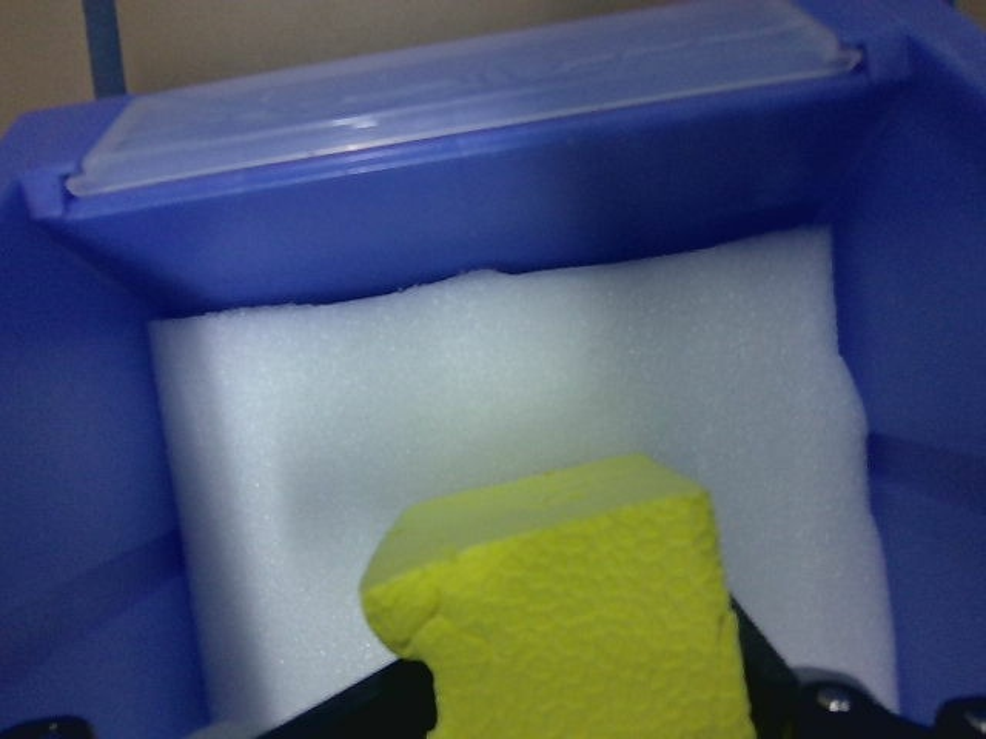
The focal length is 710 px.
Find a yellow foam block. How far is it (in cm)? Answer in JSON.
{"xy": [572, 618], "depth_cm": 11.8}
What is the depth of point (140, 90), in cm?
20.9
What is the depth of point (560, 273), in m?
0.18
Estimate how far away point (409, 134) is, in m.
0.14
